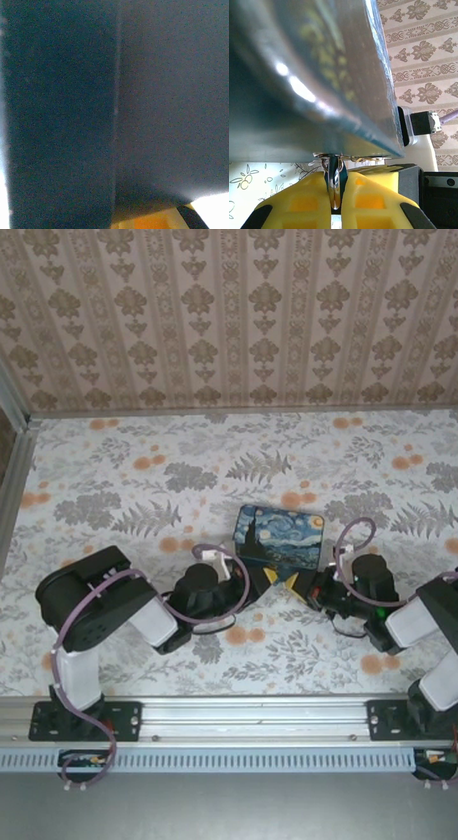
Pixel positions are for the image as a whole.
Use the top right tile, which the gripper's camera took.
Tell me how far into the scene the padlock at pixel (x=334, y=195) sits, measured from the camera. Give it in centimeters. Digits only.
=> 7.3
Would you say the spot at (x=334, y=166) lies more than 3.6 cm from where the camera is? Reply YES or NO.
=> YES
What's the depth of the spot at (x=287, y=203) in this frame (centimeters)? Digits only.
=> 6.5
